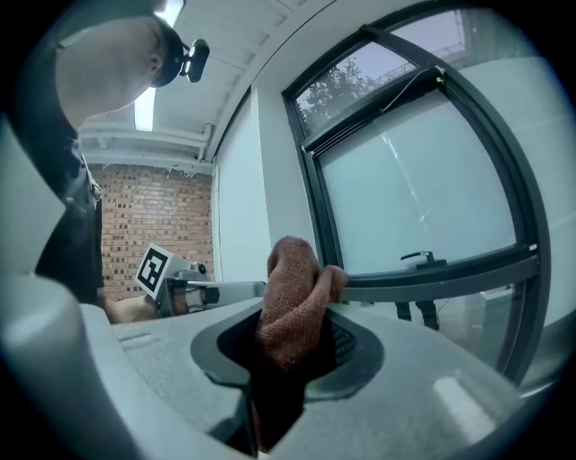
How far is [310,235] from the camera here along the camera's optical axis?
0.704 m

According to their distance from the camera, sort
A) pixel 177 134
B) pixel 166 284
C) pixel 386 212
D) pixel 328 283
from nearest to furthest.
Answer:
1. pixel 328 283
2. pixel 166 284
3. pixel 386 212
4. pixel 177 134

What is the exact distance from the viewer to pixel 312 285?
8.8 centimetres

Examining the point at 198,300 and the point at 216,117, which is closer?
the point at 198,300

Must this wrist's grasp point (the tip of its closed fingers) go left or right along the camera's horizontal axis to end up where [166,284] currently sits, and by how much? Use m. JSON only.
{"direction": "left", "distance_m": 0.151}

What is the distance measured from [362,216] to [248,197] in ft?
2.116

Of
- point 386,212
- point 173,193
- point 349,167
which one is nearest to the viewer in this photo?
point 386,212

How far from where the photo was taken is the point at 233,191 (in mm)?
1032

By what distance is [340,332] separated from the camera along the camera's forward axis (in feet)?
0.207

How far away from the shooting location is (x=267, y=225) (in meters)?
0.547

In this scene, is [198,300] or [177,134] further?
[177,134]

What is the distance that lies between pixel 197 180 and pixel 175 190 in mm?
338

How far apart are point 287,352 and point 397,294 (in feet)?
1.896

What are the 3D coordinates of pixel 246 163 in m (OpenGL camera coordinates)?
(-0.302, 0.458, -0.883)

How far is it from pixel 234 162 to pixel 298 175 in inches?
26.95

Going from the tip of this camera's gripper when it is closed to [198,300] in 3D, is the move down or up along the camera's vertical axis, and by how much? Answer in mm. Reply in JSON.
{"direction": "down", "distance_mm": 42}

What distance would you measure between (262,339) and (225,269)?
1.245m

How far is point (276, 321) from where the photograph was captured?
0.232 feet

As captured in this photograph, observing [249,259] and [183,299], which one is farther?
[249,259]

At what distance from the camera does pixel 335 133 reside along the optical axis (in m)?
0.635

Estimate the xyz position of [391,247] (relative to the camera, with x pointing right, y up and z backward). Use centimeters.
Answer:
(44.5, -8.1, -50.4)

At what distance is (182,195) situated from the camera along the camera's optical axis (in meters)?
1.513

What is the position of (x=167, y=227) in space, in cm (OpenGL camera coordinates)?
(-146.8, 1.3, -132.9)

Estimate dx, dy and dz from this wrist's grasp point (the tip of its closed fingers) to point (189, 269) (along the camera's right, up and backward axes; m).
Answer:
(-0.154, -0.013, -0.081)

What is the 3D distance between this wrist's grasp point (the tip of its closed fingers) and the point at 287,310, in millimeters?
33

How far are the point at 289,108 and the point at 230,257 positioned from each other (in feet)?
4.389

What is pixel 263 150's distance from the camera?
63.9 cm
